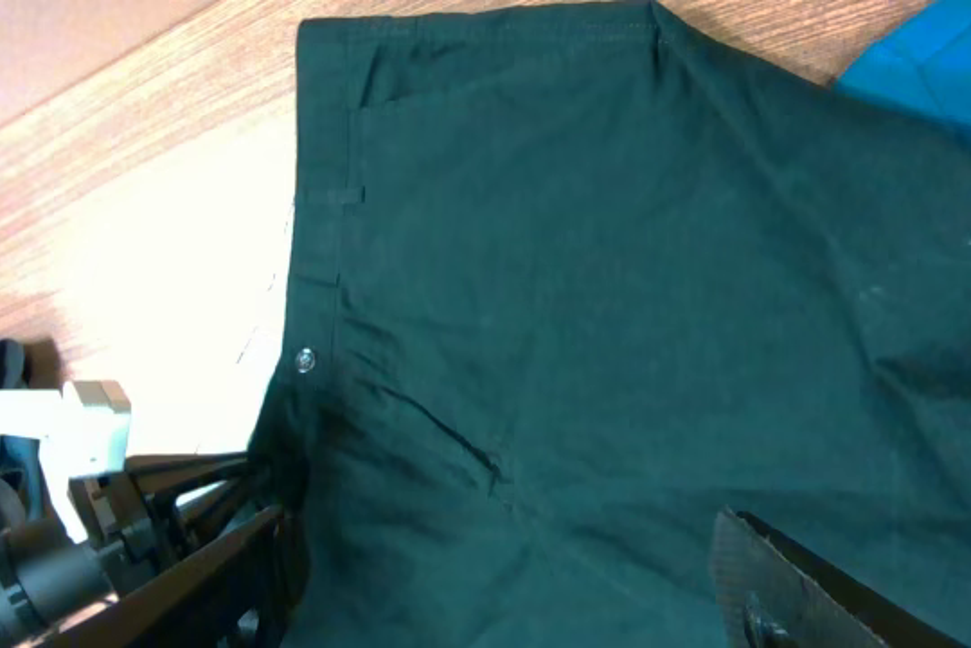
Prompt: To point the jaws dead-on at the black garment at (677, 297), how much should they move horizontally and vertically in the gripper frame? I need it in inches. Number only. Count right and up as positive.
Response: (3.4, -1.7)

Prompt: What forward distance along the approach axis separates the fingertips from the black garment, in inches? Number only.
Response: 8.2

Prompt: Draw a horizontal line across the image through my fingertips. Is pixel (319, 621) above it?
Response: no

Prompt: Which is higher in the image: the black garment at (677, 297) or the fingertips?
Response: the black garment at (677, 297)

